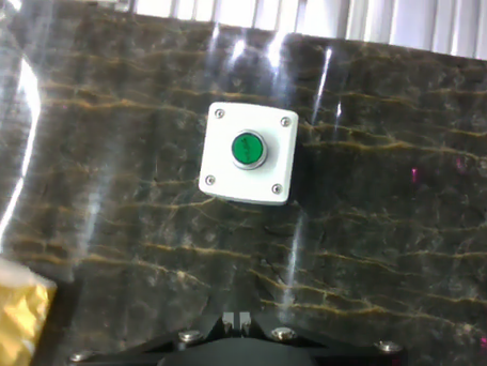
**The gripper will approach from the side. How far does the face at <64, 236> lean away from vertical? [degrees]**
approximately 90 deg

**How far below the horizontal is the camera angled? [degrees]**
approximately 84 deg

